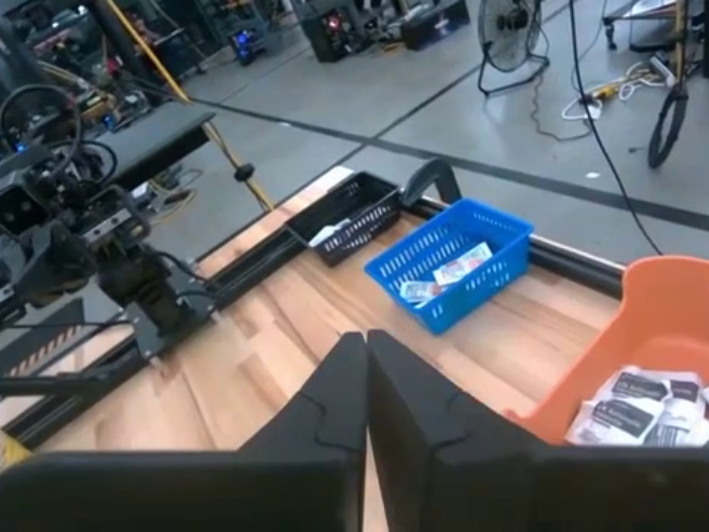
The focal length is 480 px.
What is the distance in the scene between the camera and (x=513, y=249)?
496 mm

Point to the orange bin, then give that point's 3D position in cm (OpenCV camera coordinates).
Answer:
(662, 408), at (21.4, 9.9, 34.5)

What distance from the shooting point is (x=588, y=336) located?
44.3 cm

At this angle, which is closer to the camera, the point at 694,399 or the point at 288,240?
the point at 694,399

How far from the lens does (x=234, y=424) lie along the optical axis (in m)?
0.52

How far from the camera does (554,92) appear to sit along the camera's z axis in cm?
268.8

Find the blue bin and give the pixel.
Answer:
(449,271)

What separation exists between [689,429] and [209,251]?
8.935 ft

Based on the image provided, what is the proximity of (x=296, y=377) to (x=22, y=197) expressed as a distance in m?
0.33

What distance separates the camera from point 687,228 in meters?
1.60

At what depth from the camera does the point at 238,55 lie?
5973mm

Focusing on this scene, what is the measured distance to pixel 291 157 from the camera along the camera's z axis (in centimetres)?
353.8

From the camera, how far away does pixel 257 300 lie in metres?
0.69

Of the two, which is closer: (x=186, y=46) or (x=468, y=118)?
(x=468, y=118)

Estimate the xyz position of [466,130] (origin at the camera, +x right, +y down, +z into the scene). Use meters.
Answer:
(0.625, -0.767, 2.762)

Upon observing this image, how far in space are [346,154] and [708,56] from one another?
1884 millimetres

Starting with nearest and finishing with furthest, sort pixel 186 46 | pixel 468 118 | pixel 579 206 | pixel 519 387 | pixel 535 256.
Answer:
1. pixel 519 387
2. pixel 535 256
3. pixel 579 206
4. pixel 468 118
5. pixel 186 46

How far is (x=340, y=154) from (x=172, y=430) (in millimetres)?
2836

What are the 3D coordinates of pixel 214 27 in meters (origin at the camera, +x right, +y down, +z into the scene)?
(-1.693, -2.884, 5.651)
